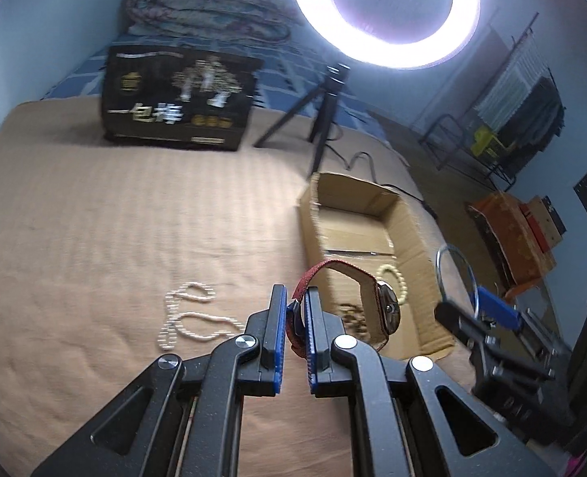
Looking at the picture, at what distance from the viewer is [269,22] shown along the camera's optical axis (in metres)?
0.71

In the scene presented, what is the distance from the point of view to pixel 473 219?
141.3cm

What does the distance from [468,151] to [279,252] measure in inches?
83.11

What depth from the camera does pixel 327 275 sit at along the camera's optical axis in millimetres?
236

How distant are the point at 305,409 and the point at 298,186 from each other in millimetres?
314

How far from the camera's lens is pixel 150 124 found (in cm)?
28.8

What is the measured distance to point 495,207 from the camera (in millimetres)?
1236

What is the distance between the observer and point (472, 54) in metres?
1.21

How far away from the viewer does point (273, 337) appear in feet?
0.27

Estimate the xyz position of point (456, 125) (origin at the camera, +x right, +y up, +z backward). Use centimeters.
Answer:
(143.3, 97.5, -167.9)

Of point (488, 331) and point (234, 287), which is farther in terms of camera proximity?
point (234, 287)

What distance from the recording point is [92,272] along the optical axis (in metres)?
0.20

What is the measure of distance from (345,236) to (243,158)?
19.9 cm

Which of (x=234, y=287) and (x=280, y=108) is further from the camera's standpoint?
(x=280, y=108)

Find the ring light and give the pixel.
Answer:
[396,56]

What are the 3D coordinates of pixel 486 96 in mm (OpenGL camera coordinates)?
(1421, 1021, -1181)

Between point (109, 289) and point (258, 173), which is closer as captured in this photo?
point (109, 289)

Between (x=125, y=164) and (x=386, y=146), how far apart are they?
62.5 cm
